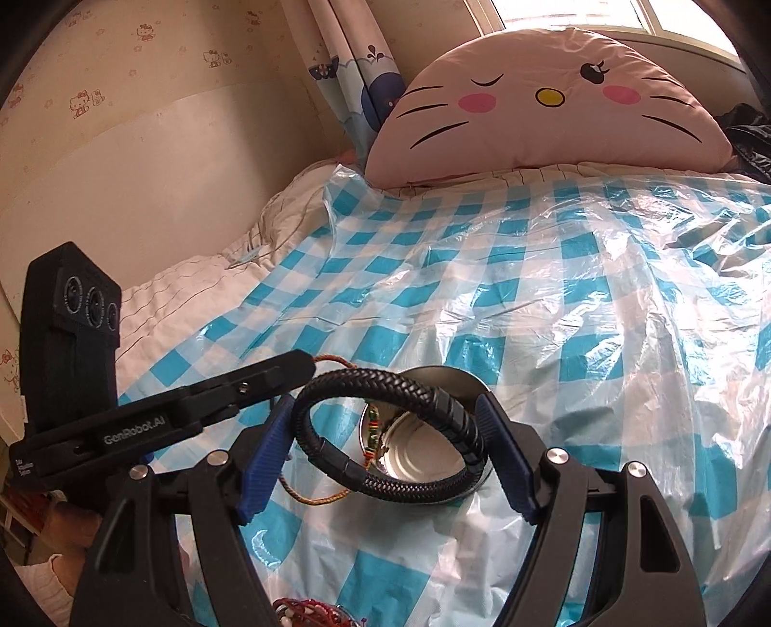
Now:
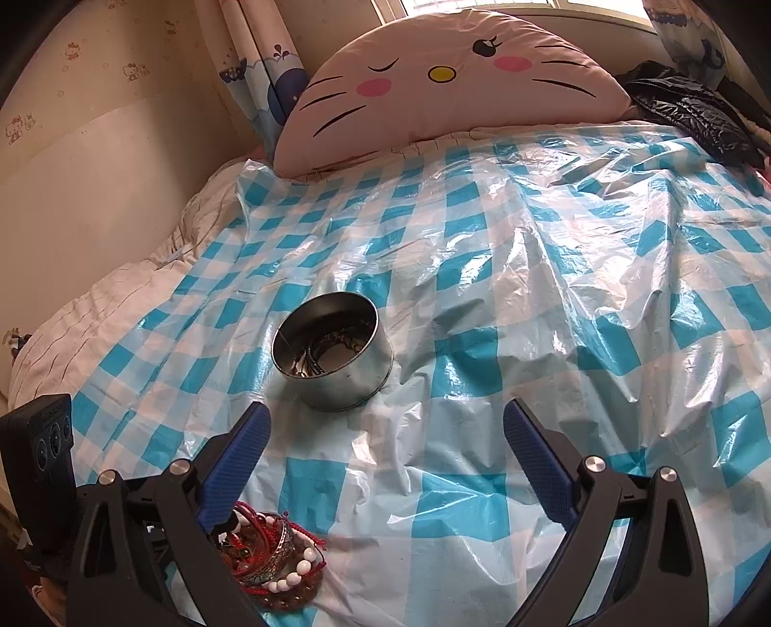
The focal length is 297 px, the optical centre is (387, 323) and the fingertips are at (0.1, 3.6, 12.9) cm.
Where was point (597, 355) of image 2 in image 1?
[707, 500]
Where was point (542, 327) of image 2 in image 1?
[667, 458]
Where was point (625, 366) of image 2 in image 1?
[723, 510]
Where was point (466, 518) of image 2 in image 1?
out of view
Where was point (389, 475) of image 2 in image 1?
[472, 595]
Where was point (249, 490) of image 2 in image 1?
[308, 570]
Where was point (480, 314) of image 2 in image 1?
[607, 427]
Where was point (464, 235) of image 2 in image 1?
[588, 306]
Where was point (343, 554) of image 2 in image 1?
out of view
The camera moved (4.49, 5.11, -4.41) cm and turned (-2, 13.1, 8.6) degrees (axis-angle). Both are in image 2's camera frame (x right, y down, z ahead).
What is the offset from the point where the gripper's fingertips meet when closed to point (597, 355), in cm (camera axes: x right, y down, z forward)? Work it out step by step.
Match in image 1: (707, 500)
Lens distortion: too large to triangulate
Estimated depth ≈ 15.1 cm
Right of the camera ≈ 13.2 cm
Down from the camera ≈ 2.0 cm
From the fingertips = (right, down, depth) − fingertips = (13.2, 2.0, 15.1) − (0.1, 3.6, 12.9) = (13.1, -1.6, 2.2) cm
Is that point where the fingertips would close? no
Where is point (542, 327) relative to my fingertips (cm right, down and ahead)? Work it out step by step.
Match in image 1: (667, 458)
Lens distortion: too large to triangulate
Estimated depth ≈ 18.5 cm
Right of the camera ≈ 10.7 cm
Down from the camera ≈ 0.2 cm
From the fingertips = (right, down, depth) − fingertips = (10.7, 0.2, 18.5) − (0.1, 3.6, 12.9) = (10.6, -3.4, 5.6) cm
Is that point where the fingertips would close? no
